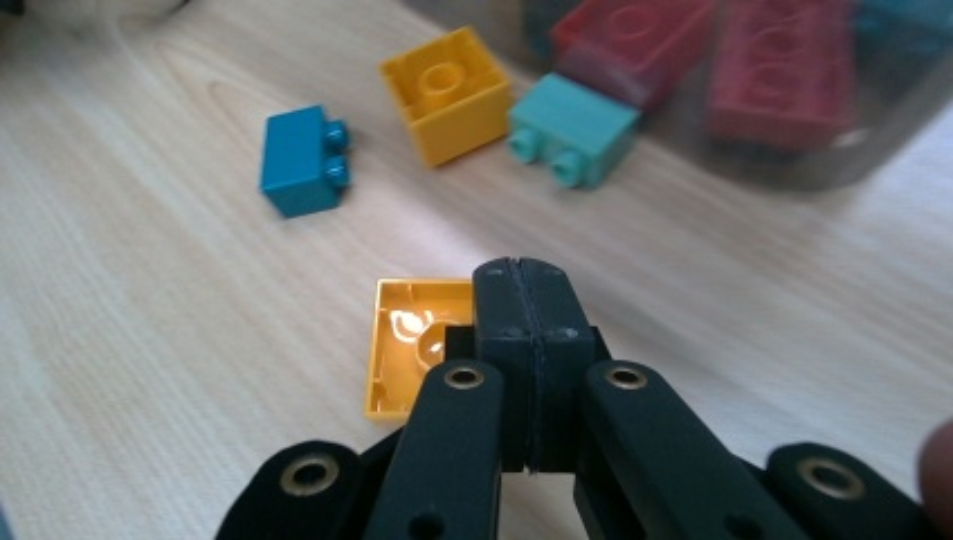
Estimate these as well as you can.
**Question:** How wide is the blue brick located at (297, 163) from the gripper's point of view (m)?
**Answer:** The blue brick located at (297, 163): about 0.026 meters.

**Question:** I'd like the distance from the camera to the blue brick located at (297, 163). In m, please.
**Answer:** Its depth is about 0.148 meters.

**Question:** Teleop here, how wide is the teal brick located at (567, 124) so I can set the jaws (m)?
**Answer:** Close to 0.034 meters.

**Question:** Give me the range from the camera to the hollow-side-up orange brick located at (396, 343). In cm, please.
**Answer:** Its depth is about 10.8 centimeters.

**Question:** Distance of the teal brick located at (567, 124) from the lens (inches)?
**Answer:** Depth: 5.4 inches.

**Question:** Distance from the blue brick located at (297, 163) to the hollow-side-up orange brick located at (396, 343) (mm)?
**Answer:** 73 millimeters

